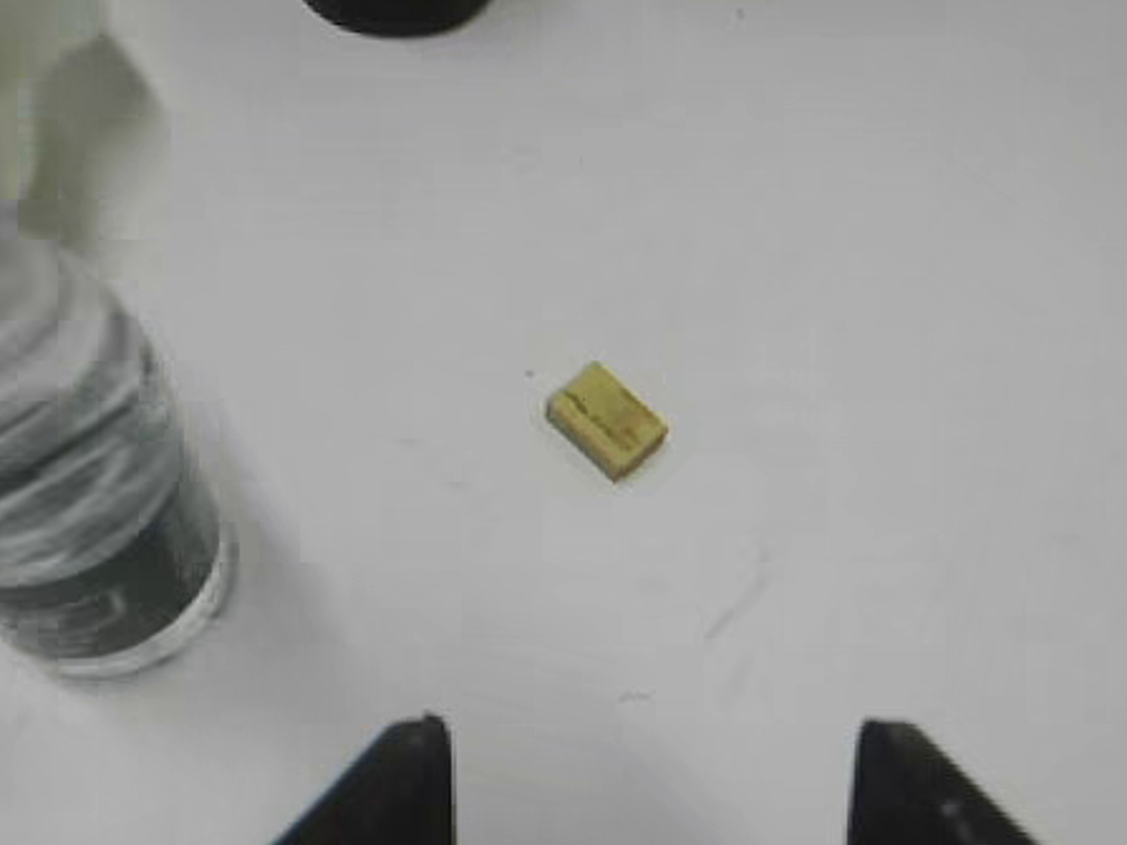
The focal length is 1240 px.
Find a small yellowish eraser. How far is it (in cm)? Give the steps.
Pixel: (603, 419)
Edges: (567, 383), (643, 460)
Size in the image = sqrt((643 - 567)^2 + (460 - 383)^2) = 108 px
Actual size ≈ 3.2 cm
Depth = focal length * actual size / size in the image = 1240 * 3.2 / 108 = 36.7 cm
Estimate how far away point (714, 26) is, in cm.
45.1
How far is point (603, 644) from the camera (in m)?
0.34
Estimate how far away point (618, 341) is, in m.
0.39
